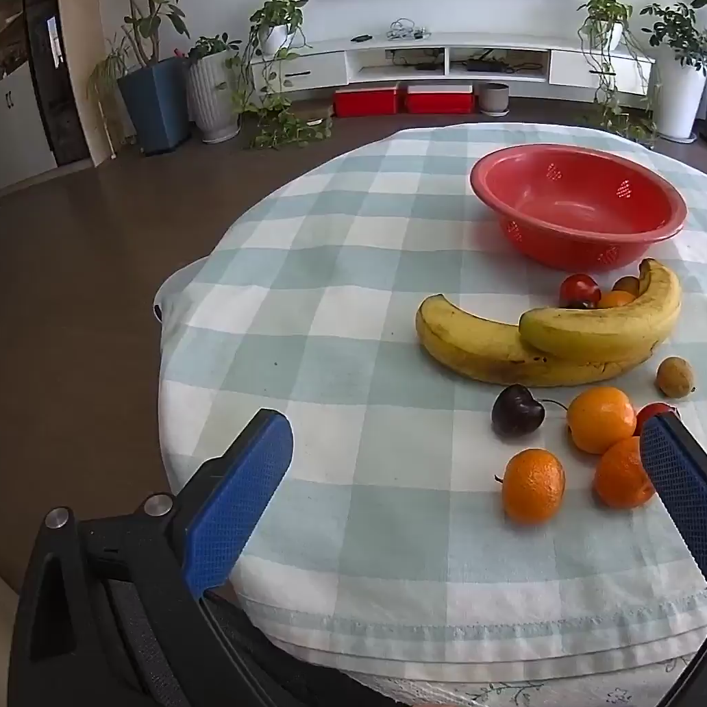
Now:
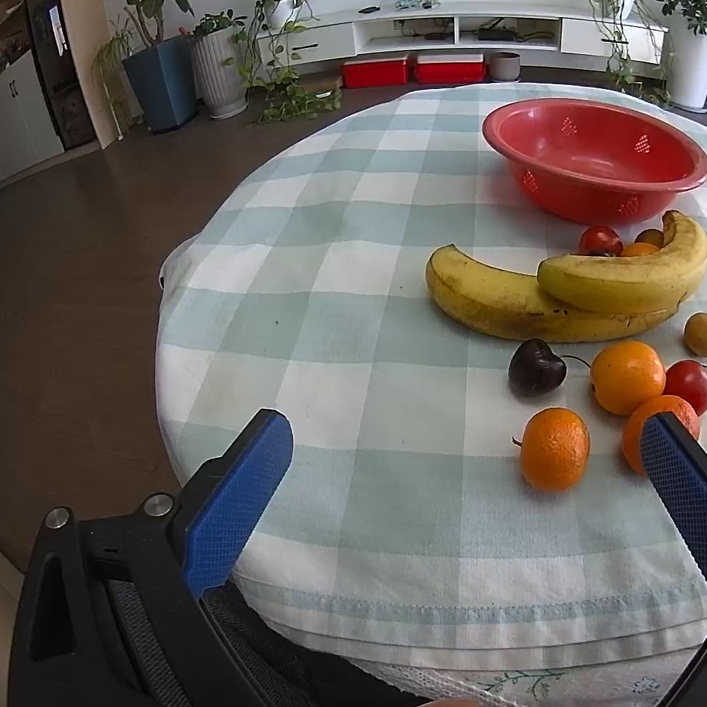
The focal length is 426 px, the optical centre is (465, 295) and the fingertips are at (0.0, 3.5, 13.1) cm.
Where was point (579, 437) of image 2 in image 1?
[555, 476]
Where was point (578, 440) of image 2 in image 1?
[554, 479]
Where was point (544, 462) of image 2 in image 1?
[524, 498]
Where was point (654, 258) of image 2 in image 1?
[628, 310]
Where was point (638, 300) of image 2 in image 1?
[612, 349]
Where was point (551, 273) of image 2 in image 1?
[532, 325]
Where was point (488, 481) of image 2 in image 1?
[473, 515]
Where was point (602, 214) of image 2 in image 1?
[582, 263]
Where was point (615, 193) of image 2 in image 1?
[594, 244]
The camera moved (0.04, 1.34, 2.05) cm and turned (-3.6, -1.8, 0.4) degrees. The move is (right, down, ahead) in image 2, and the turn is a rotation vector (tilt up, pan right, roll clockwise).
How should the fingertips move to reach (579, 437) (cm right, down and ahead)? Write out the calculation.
Same point in image 1: (555, 476)
Lens distortion: noticeable, but triangulation still works here
With the camera's turn undone = (555, 476) rotated by (3.6, 1.8, -0.4) degrees = (568, 446)
Parallax in x = 568 - 579 = -11 px
Pixels from centre = 568 - 465 = 103 px
Depth = (focal length * move right - pixels from centre * move ahead) / parallax = (426 * 0.04 - 103 * 2.05) / (-11) = (17.04 - 211.15) / (-11) = -194.11 / (-11) = 17.6 cm
Right of the camera ≈ 5.0 cm
Down from the camera ≈ 6.3 cm
Offset = (right, down, depth) - fingertips = (5.0, 6.3, 17.6) - (0.0, 3.5, 13.1) = (5.0, 2.8, 4.5) cm
Between the fingers? no
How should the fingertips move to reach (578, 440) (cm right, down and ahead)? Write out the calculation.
Same point in image 1: (554, 479)
Lens distortion: noticeable, but triangulation still works here
With the camera's turn undone = (554, 479) rotated by (3.6, 1.8, -0.4) degrees = (567, 449)
Parallax in x = 567 - 578 = -11 px
Pixels from centre = 567 - 465 = 102 px
Depth = (focal length * move right - pixels from centre * move ahead) / parallax = (426 * 0.04 - 102 * 2.05) / (-11) = (17.04 - 209.1) / (-11) = -192.06 / (-11) = 17.5 cm
Right of the camera ≈ 5.0 cm
Down from the camera ≈ 6.4 cm
Offset = (right, down, depth) - fingertips = (5.0, 6.4, 17.5) - (0.0, 3.5, 13.1) = (5.0, 2.9, 4.4) cm
Between the fingers? no
